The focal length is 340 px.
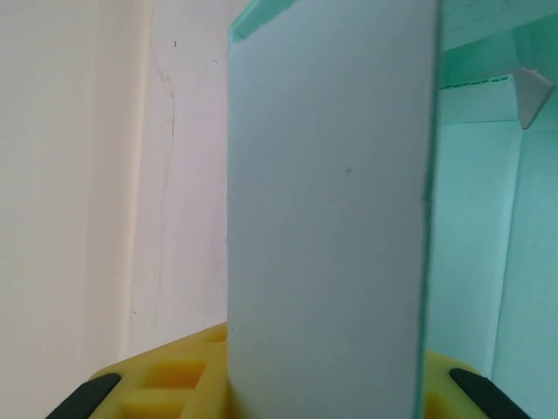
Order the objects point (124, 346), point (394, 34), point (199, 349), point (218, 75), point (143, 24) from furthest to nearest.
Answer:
point (124, 346) → point (143, 24) → point (218, 75) → point (199, 349) → point (394, 34)

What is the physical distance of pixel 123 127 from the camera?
1.181 ft

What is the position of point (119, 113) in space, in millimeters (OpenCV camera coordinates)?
(-167, -100, 356)

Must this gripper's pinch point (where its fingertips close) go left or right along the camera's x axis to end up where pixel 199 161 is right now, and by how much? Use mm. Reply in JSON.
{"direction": "left", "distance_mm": 64}

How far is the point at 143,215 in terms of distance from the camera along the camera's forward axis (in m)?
0.347

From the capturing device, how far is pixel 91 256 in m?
0.371

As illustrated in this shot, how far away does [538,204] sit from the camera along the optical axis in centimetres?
11.2

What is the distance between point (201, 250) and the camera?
0.872 feet

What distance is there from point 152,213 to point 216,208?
0.368 ft

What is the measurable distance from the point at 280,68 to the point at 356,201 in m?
0.022

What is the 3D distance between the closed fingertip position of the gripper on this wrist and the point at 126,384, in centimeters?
4.4

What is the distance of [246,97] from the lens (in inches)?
2.09

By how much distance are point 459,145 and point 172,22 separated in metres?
0.272

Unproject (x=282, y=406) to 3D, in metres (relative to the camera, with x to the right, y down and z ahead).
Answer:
(0.001, 0.030, 0.051)

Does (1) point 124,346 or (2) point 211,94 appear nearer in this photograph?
(2) point 211,94

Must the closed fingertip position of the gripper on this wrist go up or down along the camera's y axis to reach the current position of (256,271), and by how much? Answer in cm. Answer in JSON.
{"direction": "up", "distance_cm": 2.5}

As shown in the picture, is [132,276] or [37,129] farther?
[132,276]

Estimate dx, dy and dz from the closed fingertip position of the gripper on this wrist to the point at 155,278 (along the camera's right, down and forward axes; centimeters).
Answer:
(-12.0, 3.1, 23.4)

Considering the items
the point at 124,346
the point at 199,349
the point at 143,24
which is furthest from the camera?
the point at 124,346

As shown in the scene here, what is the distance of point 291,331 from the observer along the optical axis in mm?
50

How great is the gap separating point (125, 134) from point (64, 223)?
10.9cm

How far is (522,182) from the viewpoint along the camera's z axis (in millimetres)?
115

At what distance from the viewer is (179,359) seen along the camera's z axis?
0.071 meters

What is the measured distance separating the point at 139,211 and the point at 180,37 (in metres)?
0.172

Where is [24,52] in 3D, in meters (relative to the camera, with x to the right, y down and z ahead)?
(-0.223, -0.136, 0.297)

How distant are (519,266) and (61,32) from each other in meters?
0.387

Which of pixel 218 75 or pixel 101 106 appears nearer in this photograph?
pixel 218 75
